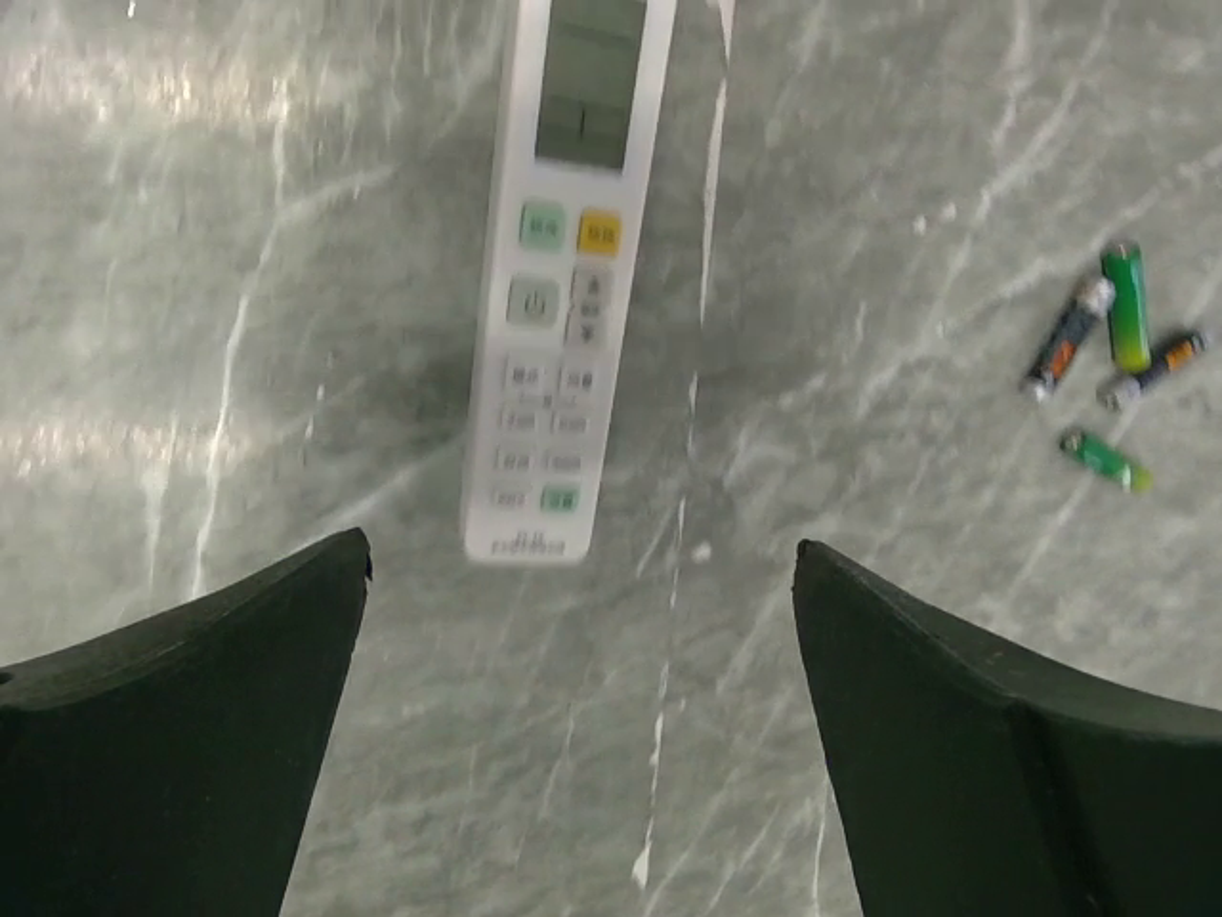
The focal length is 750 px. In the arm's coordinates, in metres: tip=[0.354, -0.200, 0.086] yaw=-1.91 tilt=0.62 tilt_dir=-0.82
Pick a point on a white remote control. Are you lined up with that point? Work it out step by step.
White remote control: at (583, 77)
Going straight down, the gripper lands at: (522, 462)
Error right in the picture ≈ 0.016 m
Error up in the picture ≈ 0.094 m
Picture right, in the arm's axes = (cos(yaw), sin(yaw)) = (cos(-1.91), sin(-1.91)) = (-0.333, -0.943)
Picture up, in the arm's axes = (-sin(yaw), cos(yaw)) = (0.943, -0.333)
Move = error right × picture right + error up × picture up = 0.016 × (-0.333, -0.943) + 0.094 × (0.943, -0.333) = (0.083, -0.046) m
New position = tip + move = (0.354, -0.200) + (0.083, -0.046) = (0.437, -0.246) m
Distance to move = √(0.083² + (-0.046)²) = 0.095 m
Lined up (within 0.02 m)? 0.095 ≥ 0.02, so no
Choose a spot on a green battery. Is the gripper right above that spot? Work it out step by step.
Green battery: at (1121, 256)
Going straight down, the gripper lands at: (522, 462)
Error right in the picture ≈ 0.201 m
Error up in the picture ≈ 0.051 m
Picture right, in the arm's axes = (cos(yaw), sin(yaw)) = (cos(-1.91), sin(-1.91)) = (-0.333, -0.943)
Picture up, in the arm's axes = (-sin(yaw), cos(yaw)) = (0.943, -0.333)
Move = error right × picture right + error up × picture up = 0.201 × (-0.333, -0.943) + 0.051 × (0.943, -0.333) = (-0.019, -0.207) m
New position = tip + move = (0.354, -0.200) + (-0.019, -0.207) = (0.335, -0.407) m
Distance to move = √((-0.019)² + (-0.207)²) = 0.208 m
Lined up (within 0.02 m)? 0.208 ≥ 0.02, so no
